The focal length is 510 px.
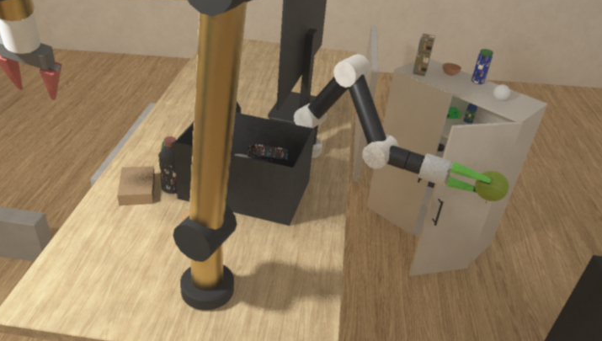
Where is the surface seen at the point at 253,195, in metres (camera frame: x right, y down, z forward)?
(-0.116, 0.061, 1.222)

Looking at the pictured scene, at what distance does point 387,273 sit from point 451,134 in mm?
803

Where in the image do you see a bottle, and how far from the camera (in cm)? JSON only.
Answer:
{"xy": [167, 166], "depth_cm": 126.0}

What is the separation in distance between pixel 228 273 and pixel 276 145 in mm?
428

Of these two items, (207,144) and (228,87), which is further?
(207,144)

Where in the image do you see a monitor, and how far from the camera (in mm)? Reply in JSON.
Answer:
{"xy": [300, 40], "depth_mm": 1523}

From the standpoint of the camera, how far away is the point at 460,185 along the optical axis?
1267 millimetres

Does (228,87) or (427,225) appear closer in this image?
(228,87)

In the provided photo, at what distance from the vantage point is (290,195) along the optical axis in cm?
119.2

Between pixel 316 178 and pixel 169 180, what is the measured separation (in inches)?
15.85

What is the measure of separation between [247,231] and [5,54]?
2.034 feet

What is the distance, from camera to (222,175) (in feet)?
2.799

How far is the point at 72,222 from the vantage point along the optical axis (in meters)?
1.189

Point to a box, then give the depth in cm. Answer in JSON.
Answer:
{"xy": [267, 152], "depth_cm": 125.5}

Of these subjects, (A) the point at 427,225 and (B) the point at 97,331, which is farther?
(A) the point at 427,225

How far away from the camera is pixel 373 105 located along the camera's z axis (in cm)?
128.3

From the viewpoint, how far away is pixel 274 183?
3.885 feet

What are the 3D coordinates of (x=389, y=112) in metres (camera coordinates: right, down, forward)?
(0.435, -0.286, 2.494)

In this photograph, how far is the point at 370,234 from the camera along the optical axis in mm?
2664

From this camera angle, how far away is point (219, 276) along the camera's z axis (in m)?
1.007
